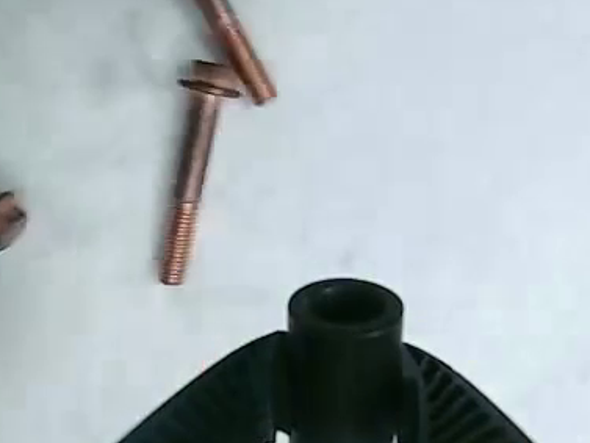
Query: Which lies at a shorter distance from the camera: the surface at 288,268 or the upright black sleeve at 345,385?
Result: upright black sleeve at 345,385
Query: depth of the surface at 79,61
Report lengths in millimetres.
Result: 238
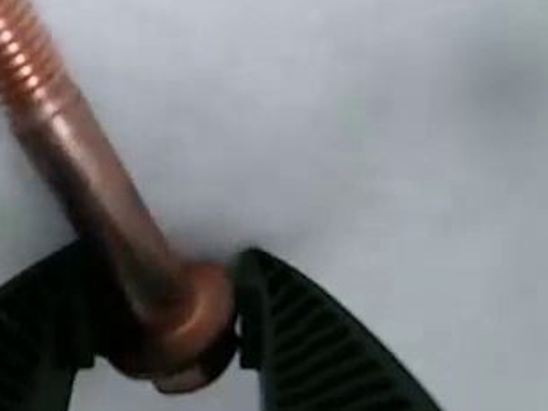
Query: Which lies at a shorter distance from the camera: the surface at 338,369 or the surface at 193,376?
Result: surface at 338,369
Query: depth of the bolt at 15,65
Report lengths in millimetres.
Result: 106
